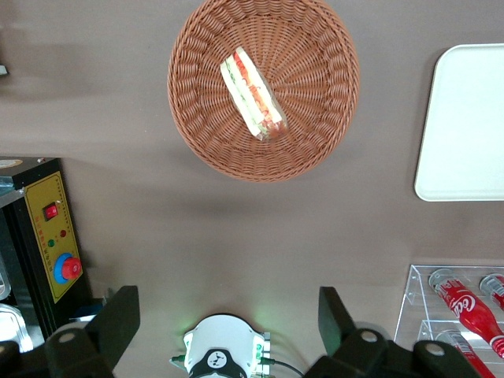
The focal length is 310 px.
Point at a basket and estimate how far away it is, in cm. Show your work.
Position in the image: (296, 41)
Endpoints: (168, 90), (357, 90)
Size in the image = 357 - 168 = 189 px
Physical size: about 29.1 cm
Depth = focal length * physical size / size in the image = 310 * 29.1 / 189 = 47.7 cm
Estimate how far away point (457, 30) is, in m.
0.475
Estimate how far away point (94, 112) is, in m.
0.542
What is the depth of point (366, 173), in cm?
56.5
